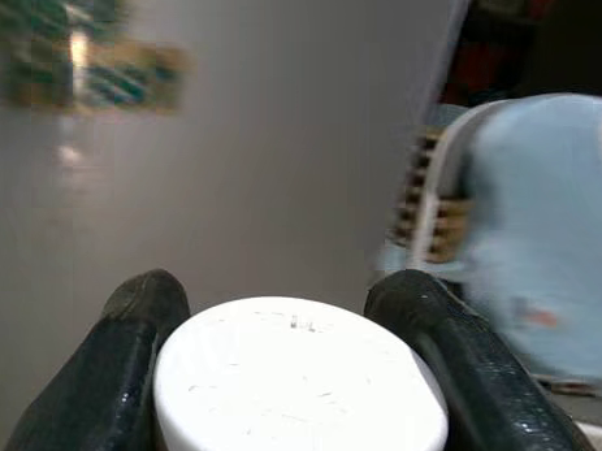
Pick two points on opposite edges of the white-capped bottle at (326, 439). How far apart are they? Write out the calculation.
True span: about 3.3 cm
Edges: (161, 439), (446, 439)
Span in the image = 446 - 161 = 285 px
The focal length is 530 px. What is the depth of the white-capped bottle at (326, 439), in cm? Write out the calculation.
Distance = focal length * true span / span in the image = 530 * 3.3 / 285 = 6.1 cm
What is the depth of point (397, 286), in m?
0.091
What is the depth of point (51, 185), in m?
0.327
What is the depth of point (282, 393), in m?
0.063
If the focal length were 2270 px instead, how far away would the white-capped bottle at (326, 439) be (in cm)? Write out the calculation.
Distance = focal length * true span / span in the image = 2270 * 3.3 / 285 = 26.3 cm
